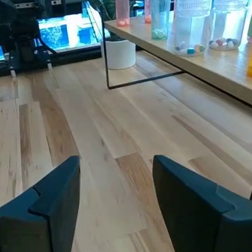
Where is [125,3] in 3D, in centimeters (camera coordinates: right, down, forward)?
(-0.2, -20.9, 41.2)

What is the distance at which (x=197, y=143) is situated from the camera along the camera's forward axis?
380 mm

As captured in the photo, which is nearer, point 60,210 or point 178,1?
point 60,210

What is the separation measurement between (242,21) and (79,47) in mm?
592

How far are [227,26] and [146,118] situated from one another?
0.217m

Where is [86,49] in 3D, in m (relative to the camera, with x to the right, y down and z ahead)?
(-0.128, -0.248, 0.766)

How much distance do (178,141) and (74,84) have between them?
318mm

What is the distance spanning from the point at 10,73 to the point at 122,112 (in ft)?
1.336

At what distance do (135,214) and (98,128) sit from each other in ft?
0.602

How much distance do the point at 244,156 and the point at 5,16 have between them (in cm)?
50.9

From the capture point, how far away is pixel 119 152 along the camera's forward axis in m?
0.364

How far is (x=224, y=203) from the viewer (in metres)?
0.067

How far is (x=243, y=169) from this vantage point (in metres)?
0.332

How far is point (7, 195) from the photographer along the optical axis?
0.293m

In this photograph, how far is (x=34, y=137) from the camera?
401 millimetres

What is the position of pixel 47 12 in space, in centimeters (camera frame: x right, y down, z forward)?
(-17.2, -24.8, 50.4)

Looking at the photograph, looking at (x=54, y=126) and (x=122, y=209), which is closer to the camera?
(x=122, y=209)

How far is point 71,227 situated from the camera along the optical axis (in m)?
0.083

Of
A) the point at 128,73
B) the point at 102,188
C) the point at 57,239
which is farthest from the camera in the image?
the point at 128,73

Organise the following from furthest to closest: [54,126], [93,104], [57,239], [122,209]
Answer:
[93,104], [54,126], [122,209], [57,239]

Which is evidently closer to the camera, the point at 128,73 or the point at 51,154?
the point at 51,154

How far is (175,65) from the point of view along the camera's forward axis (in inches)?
10.86

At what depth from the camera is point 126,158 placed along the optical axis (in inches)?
13.93
